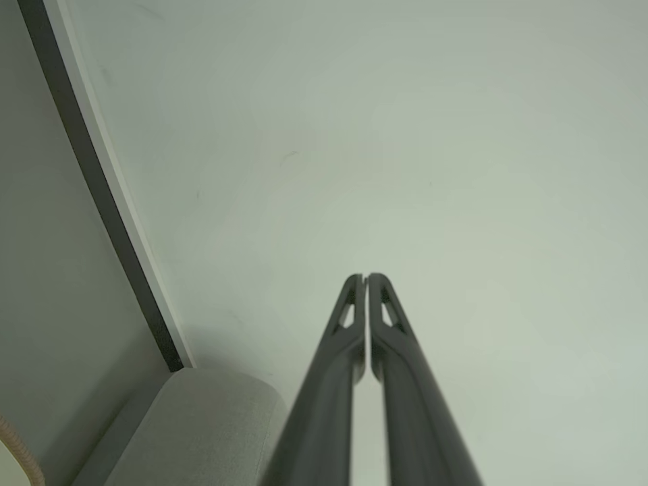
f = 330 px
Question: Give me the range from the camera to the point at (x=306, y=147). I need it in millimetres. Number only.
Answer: 565

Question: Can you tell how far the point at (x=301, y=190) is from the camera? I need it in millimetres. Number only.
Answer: 604

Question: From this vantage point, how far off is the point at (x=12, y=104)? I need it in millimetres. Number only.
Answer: 508

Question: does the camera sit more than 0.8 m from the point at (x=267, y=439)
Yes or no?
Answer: No.

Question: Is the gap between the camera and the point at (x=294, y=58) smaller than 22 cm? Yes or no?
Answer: No.

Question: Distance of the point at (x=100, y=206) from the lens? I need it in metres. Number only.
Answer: 0.668

